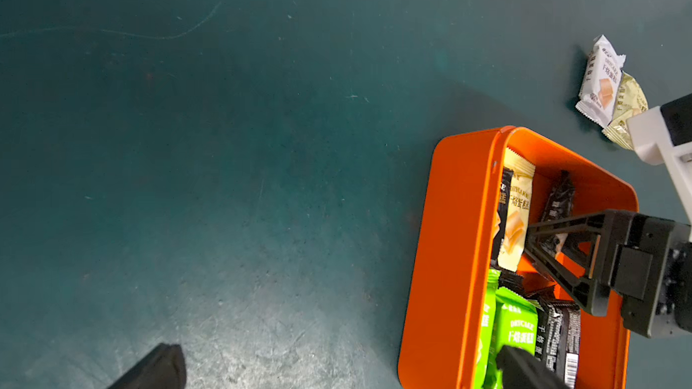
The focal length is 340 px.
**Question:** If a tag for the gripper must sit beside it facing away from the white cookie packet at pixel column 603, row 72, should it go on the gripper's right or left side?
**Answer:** left

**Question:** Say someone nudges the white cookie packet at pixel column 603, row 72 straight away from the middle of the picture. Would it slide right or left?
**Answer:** right

